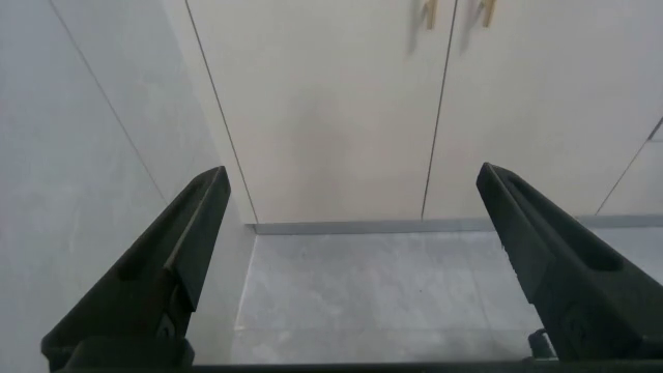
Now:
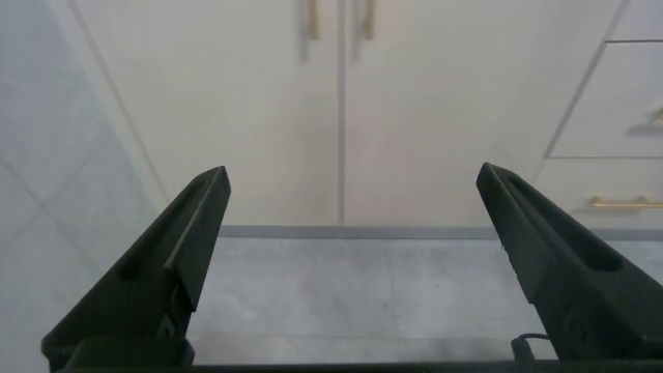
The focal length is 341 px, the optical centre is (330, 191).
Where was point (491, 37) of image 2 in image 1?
[608, 19]
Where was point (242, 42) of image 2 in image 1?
[353, 36]
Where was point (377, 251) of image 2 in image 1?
[450, 243]
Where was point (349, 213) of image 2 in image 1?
[429, 207]
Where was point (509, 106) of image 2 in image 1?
[612, 89]
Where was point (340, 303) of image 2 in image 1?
[422, 296]
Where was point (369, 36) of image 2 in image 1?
[486, 23]
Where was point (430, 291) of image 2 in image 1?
[511, 281]
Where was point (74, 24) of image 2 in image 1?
[184, 24]
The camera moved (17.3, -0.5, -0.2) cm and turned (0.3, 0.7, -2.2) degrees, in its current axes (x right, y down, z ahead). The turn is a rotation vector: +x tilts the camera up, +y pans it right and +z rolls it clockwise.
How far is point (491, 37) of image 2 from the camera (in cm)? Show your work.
Same point in image 1: (608, 19)
Lens distortion: small
Corrected for the turn = (608, 19) rotated by (-0.3, -0.7, 2.2) degrees = (607, 33)
Disparity in x = 607 - 491 = 116 px
Pixels from centre = 607 - 330 = 277 px
Depth = (focal length · move right - pixels from centre · move ahead) / disparity = (341 · 17.3 - 277 · (-0.2)) / 116 = (5899.3 - (-55.4)) / 116 = 5954.7 / 116 = 51.3 cm
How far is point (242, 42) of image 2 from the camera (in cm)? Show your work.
Same point in image 1: (353, 36)
Lens distortion: small
Corrected for the turn = (353, 36) rotated by (-0.3, -0.7, 2.2) degrees = (355, 39)
Disparity in x = 355 - 242 = 113 px
Pixels from centre = 355 - 330 = 25 px
Depth = (focal length · move right - pixels from centre · move ahead) / disparity = (341 · 17.3 - 25 · (-0.2)) / 113 = (5899.3 - (-5)) / 113 = 5904.3 / 113 = 52.3 cm
